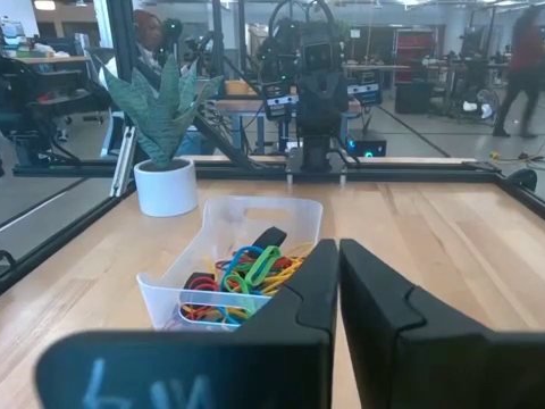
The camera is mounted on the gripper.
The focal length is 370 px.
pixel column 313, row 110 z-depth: 56 centimetres
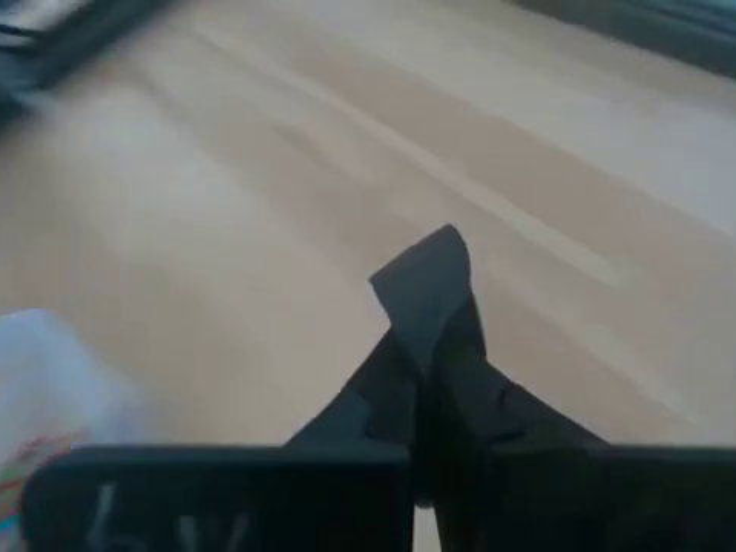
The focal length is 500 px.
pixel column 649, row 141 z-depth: 28 centimetres
